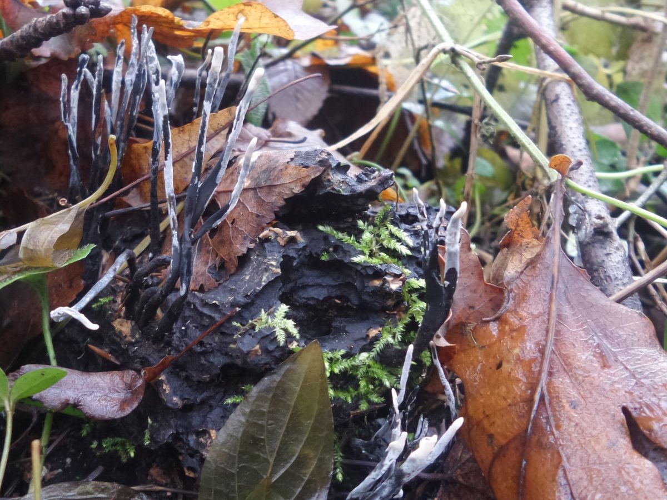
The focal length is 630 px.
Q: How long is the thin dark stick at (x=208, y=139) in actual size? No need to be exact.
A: That's around 6 cm.
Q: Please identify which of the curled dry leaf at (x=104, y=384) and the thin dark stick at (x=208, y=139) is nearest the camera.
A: Pretty sure it's the curled dry leaf.
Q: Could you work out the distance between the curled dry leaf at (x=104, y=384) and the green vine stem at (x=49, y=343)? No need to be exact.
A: Estimated: 2 cm.
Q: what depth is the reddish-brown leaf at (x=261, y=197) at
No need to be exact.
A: Looks like 14 cm.
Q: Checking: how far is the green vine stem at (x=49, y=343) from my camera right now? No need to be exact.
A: 13 cm.
